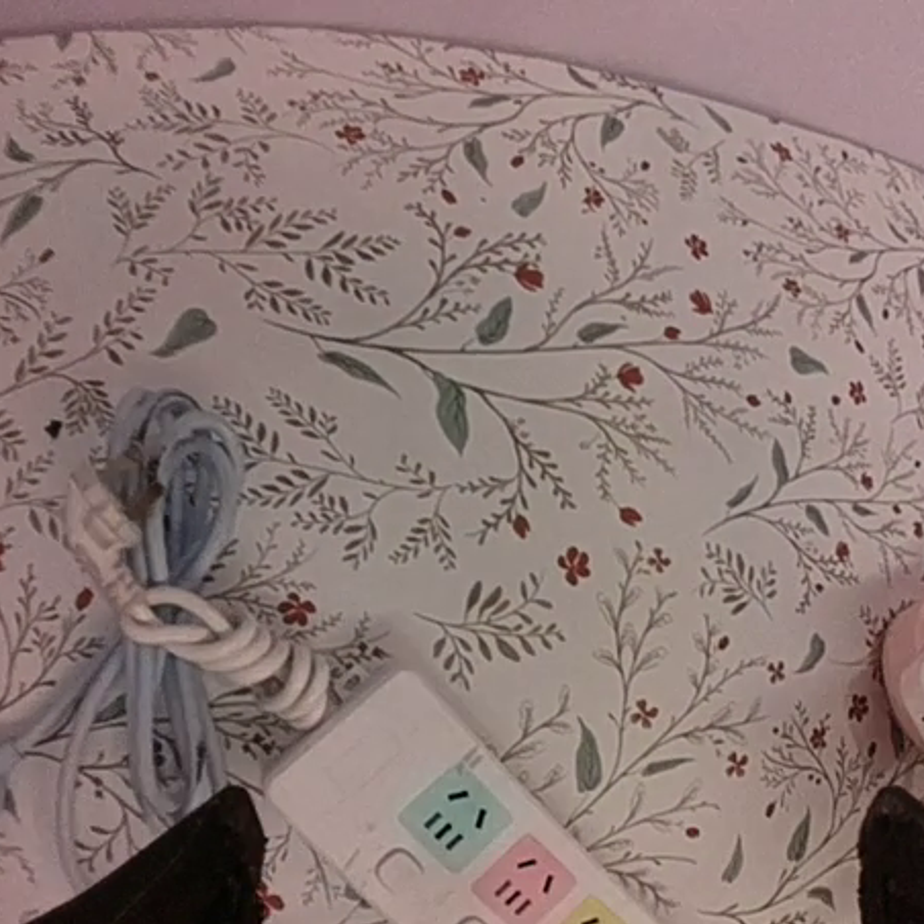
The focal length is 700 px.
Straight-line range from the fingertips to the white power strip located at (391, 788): 7 inches.
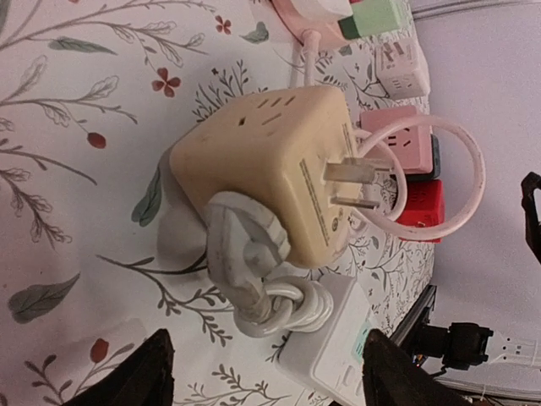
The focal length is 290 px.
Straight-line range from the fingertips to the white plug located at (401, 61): 13 inches.
